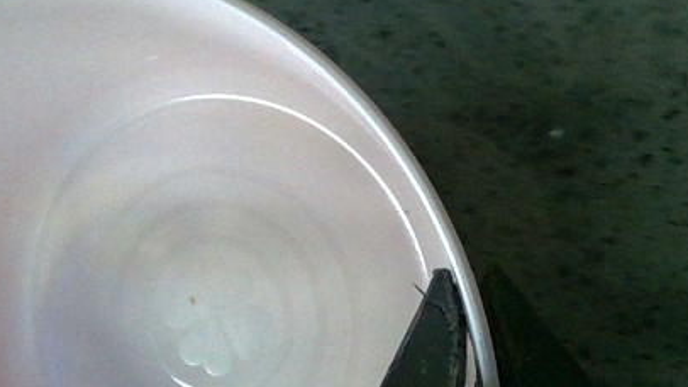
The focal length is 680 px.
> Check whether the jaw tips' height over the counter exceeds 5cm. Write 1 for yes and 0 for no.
0
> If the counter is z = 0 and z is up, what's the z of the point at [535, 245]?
0.0cm
